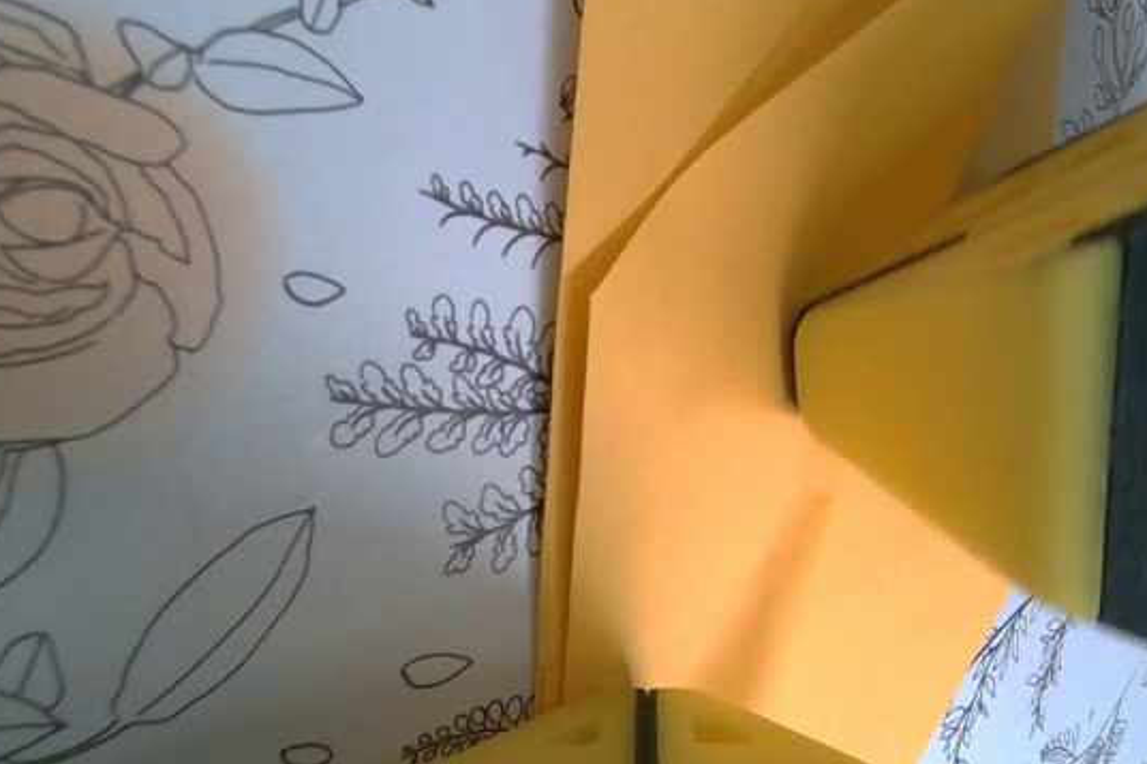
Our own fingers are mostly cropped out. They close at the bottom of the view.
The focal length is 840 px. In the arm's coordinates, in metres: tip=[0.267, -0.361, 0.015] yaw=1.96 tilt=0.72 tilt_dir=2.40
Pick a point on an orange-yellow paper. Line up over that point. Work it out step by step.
Orange-yellow paper: at (794, 75)
Spot straight below the gripper: (629, 720)
Error right in the image: about 0.022 m
Error up in the image: about 0.073 m
Image right, in the arm's axes = (cos(yaw), sin(yaw)) = (cos(1.96), sin(1.96)) = (-0.379, 0.925)
Image up, in the arm's axes = (-sin(yaw), cos(yaw)) = (-0.925, -0.379)
Move = error right * image right + error up * image up = 0.022 * (-0.379, 0.925) + 0.073 * (-0.925, -0.379) = (-0.076, -0.007) m
Target = tip + move = (0.267, -0.361) + (-0.076, -0.007) = (0.191, -0.368) m
Length of the move = sqrt((-0.076)^2 + (-0.007)^2) = 0.076 m
Lined up before the move (within 0.02 m)? 0.076 >= 0.02, so no
